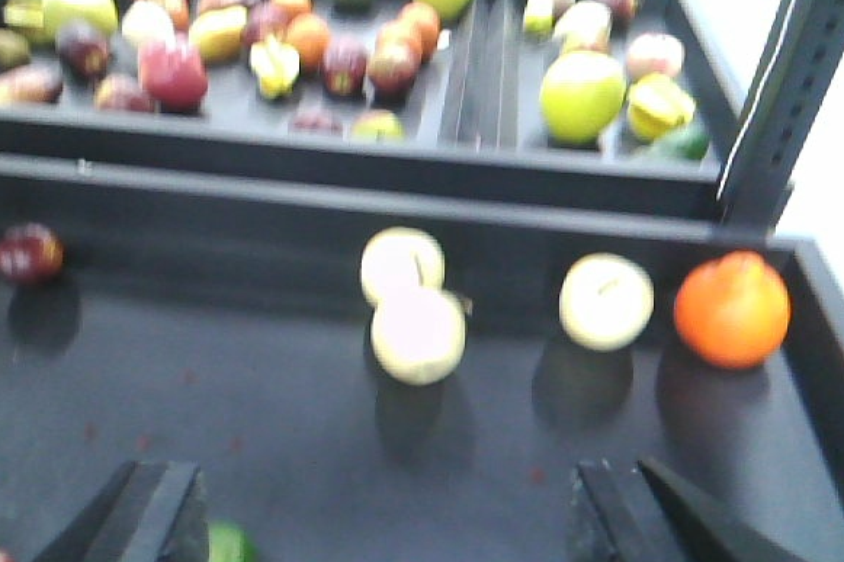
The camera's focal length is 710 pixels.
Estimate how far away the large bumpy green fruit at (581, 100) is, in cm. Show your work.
Real span ≈ 11.6 cm
Endpoints: (576, 142), (587, 52)
Span in pixels = sqrt((587 - 576)^2 + (142 - 52)^2) = 91 px
Depth = focal length * real span / span in pixels = 710 * 11.6 / 91 = 90.5 cm
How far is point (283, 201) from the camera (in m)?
0.75
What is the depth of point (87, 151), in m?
0.87
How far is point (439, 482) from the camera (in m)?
0.56
